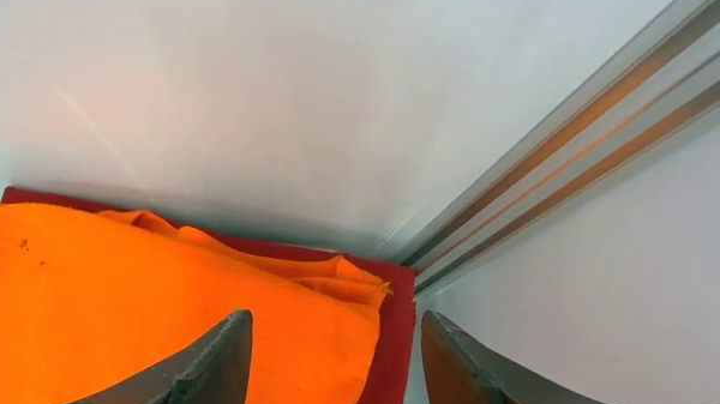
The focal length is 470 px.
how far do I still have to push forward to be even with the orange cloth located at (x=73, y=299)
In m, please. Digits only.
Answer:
0.058
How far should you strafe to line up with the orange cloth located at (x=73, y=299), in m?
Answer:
left 0.134
